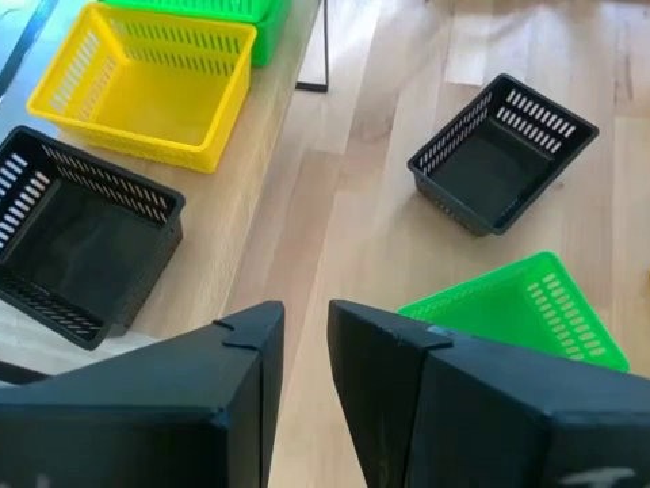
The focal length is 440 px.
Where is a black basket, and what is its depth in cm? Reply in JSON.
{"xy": [60, 231], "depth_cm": 35.2}
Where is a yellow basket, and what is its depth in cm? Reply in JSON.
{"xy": [141, 88], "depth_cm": 38.9}
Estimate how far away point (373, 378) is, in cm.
7.6
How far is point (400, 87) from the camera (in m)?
0.546
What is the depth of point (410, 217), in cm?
48.2
